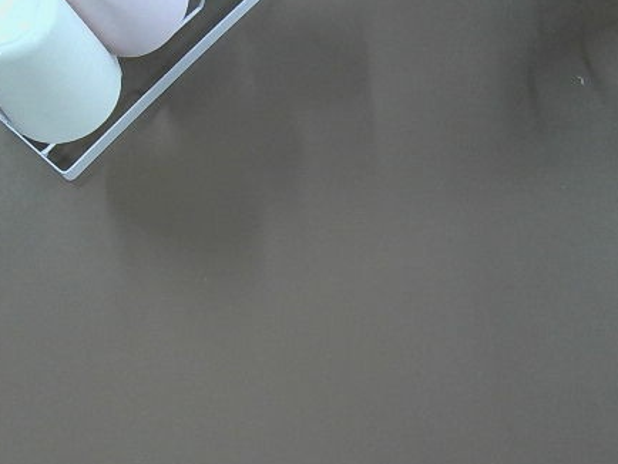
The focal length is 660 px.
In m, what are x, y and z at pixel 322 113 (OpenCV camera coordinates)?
(0.010, -0.090, 0.504)

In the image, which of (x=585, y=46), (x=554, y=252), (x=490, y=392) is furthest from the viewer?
(x=585, y=46)

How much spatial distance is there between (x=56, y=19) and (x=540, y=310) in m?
0.351

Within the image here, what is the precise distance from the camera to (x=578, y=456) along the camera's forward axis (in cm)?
42.8

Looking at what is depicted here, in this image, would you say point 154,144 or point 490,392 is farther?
point 154,144

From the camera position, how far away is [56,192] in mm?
485

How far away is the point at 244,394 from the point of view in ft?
1.439

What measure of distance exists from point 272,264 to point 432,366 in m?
0.128

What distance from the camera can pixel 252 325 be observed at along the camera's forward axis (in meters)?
0.453

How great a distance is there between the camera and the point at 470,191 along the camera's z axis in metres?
0.484

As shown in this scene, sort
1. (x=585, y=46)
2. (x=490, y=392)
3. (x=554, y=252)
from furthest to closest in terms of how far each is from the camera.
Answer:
(x=585, y=46), (x=554, y=252), (x=490, y=392)

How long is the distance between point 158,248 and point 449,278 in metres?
0.206

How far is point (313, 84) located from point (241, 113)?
6.0 cm

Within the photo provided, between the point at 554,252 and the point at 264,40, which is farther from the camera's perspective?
the point at 264,40

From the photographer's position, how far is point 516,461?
16.79 inches

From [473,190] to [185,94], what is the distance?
0.227m

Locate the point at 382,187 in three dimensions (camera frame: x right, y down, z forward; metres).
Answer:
(0.053, -0.032, 0.485)

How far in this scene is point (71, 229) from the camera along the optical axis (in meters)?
0.475

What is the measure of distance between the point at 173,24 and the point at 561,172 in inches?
11.40

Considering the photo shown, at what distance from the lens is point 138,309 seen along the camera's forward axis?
45.7 cm

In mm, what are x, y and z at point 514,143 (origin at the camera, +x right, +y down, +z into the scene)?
(149, -65, 496)

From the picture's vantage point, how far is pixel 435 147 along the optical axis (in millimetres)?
495
